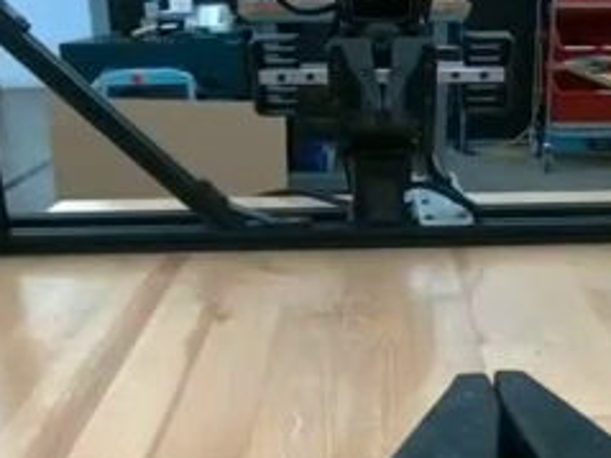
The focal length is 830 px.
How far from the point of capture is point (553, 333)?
1.841 feet

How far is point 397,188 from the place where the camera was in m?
0.743

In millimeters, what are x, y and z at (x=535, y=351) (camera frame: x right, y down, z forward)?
(153, 81, 537)

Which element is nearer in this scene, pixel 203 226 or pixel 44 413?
pixel 44 413

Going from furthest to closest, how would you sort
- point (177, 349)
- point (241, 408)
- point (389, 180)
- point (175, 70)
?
point (175, 70) > point (389, 180) > point (177, 349) > point (241, 408)

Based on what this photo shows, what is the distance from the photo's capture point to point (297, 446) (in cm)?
44.7

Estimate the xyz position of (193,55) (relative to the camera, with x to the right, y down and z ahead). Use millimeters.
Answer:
(-243, -385, 1919)

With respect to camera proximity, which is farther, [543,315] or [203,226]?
[203,226]

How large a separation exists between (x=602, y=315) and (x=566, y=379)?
10.8cm

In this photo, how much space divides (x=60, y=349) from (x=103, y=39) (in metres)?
1.481

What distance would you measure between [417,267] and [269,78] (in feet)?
0.686

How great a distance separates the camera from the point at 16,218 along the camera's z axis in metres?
0.803

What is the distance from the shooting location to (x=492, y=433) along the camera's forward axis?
0.273ft

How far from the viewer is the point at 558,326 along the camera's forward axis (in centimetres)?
57.0

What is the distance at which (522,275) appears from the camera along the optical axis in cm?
66.5

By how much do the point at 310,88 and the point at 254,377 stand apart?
20.9 cm

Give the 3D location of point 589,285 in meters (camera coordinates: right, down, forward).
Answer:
(0.225, 0.045, 0.639)

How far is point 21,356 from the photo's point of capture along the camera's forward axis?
0.574 metres

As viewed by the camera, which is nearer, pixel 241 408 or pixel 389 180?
pixel 241 408

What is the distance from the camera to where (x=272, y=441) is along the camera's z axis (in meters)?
0.454

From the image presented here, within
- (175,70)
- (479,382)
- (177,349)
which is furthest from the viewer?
(175,70)

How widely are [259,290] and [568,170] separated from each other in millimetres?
2672

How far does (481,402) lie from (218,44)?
188.6cm
